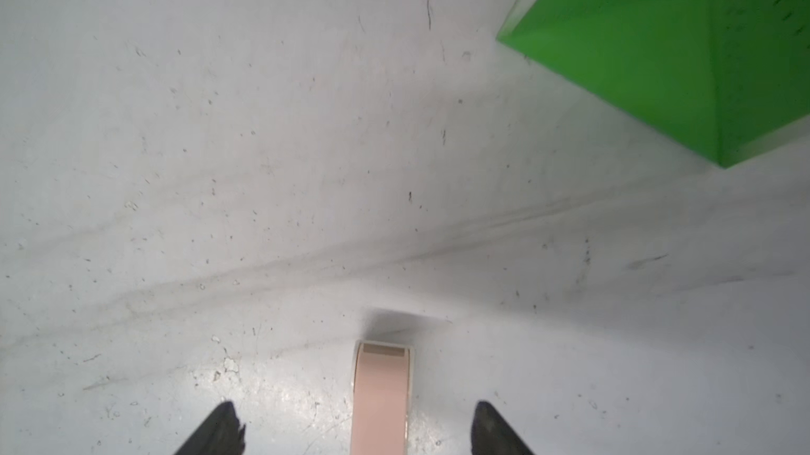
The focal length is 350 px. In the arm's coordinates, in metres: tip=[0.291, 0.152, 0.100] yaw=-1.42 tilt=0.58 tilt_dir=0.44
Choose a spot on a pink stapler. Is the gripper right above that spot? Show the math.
Pink stapler: at (380, 431)
Spot straight below the gripper: (381, 361)
Gap right in the image ~ 0.000 m
Gap up in the image ~ -0.026 m
Image right, in the arm's axes = (cos(yaw), sin(yaw)) = (cos(-1.42), sin(-1.42)) = (0.150, -0.989)
Image up, in the arm's axes = (-sin(yaw), cos(yaw)) = (0.989, 0.150)
Move = gap right * image right + gap up * image up = 0.000 * (0.150, -0.989) + (-0.026) * (0.989, 0.150) = (-0.026, -0.004) m
Goal = tip + move = (0.291, 0.152) + (-0.026, -0.004) = (0.265, 0.148) m
Distance to move = sqrt((-0.026)**2 + (-0.004)**2) = 0.026 m
Lined up (within 0.02 m)? 0.026 >= 0.02, so no
